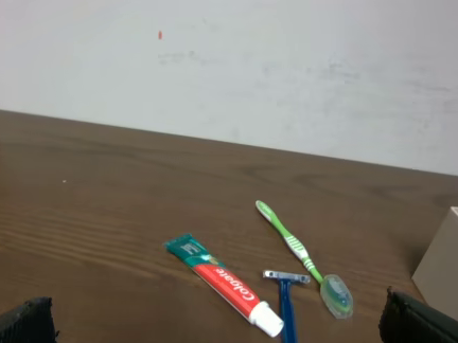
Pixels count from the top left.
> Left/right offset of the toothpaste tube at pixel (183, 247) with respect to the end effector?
Left: 1.1 inches.
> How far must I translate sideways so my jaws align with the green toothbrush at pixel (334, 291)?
Right: 4.3 inches.
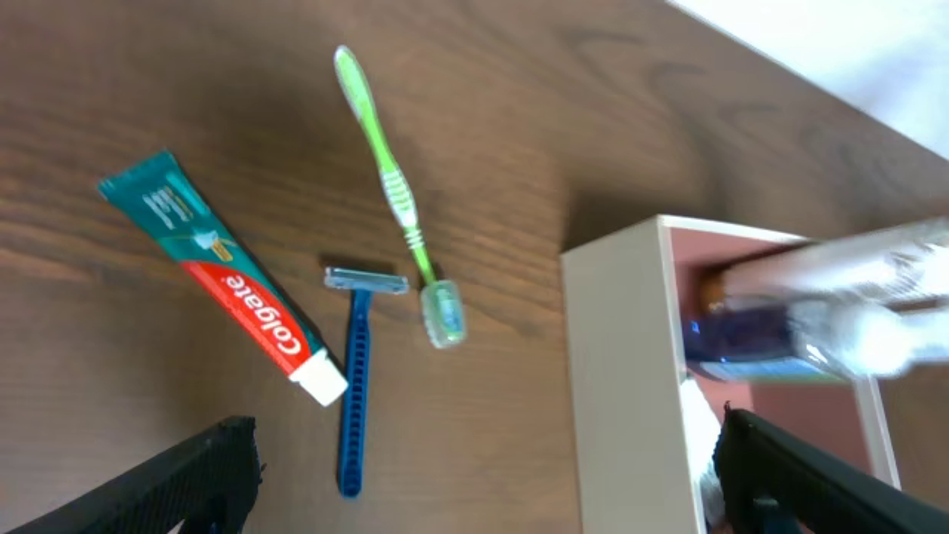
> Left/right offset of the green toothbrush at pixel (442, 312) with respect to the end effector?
Left: 0.8 inches.
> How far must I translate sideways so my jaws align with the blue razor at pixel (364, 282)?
Left: 2.3 inches.
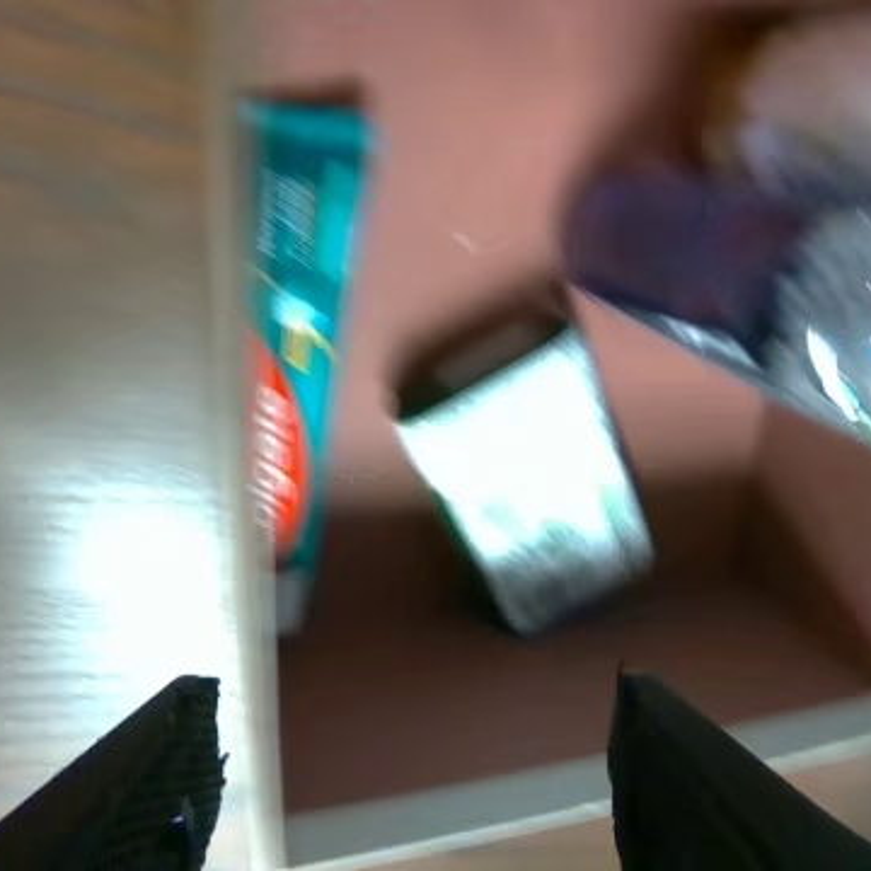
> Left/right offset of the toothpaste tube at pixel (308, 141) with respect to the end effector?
Left: 0.9 inches.
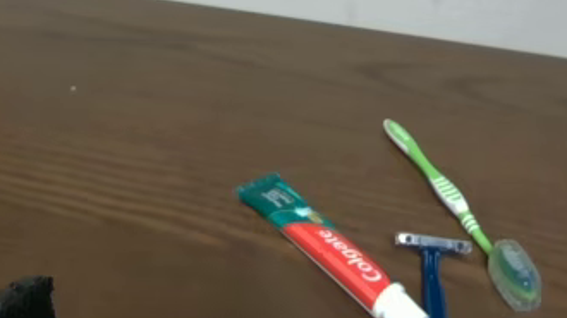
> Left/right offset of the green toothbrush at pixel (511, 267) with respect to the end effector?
Right: 4.3 inches.
